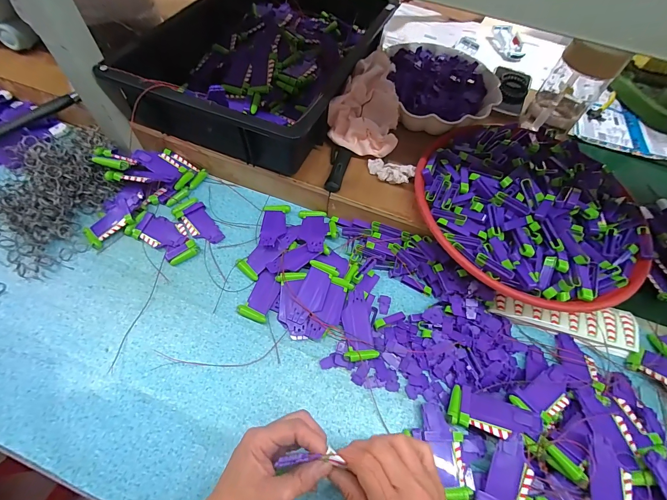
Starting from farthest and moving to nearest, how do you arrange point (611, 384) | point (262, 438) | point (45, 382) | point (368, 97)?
point (368, 97), point (611, 384), point (45, 382), point (262, 438)

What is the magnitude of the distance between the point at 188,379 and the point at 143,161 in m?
0.34

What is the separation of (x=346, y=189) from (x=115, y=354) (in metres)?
0.37

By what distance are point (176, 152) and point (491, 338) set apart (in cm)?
55.4

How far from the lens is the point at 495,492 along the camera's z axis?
0.32 metres

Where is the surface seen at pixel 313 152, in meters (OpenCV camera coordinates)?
(-0.032, -0.156, 0.503)

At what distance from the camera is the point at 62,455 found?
0.33 meters

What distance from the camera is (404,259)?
0.46m

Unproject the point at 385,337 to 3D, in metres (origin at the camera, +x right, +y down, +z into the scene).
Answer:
(0.069, 0.115, 0.419)

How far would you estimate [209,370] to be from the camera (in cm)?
38.6

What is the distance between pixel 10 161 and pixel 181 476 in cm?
48.7

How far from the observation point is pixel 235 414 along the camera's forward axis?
0.37 meters

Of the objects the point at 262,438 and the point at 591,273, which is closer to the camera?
the point at 262,438

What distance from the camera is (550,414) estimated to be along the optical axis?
355 mm

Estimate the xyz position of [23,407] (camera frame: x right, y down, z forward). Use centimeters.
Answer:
(-34.9, 17.7, 35.2)

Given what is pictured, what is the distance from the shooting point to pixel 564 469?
326mm

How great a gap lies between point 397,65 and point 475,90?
0.473ft

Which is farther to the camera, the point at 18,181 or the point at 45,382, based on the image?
the point at 18,181

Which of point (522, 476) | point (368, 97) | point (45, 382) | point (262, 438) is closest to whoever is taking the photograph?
point (262, 438)

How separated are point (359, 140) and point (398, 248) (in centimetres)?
17.6

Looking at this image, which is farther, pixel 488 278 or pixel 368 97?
pixel 368 97

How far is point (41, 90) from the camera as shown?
0.55m

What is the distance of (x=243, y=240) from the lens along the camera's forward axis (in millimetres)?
478
